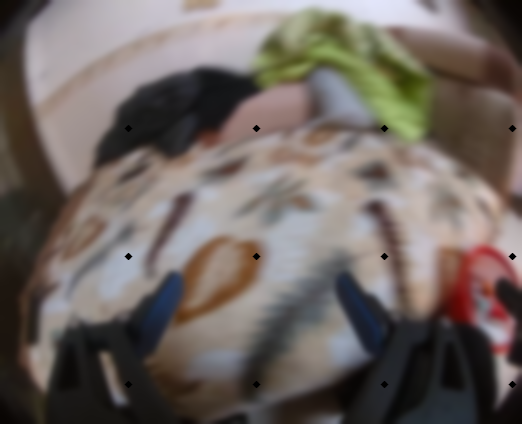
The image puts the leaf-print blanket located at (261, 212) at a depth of 343 mm.
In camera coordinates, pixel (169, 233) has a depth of 330 mm.
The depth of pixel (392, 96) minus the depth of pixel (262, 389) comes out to 405 mm.
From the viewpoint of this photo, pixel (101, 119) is 701 mm away.
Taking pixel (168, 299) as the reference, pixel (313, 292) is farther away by 127 mm.
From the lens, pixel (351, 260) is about 240 mm away.
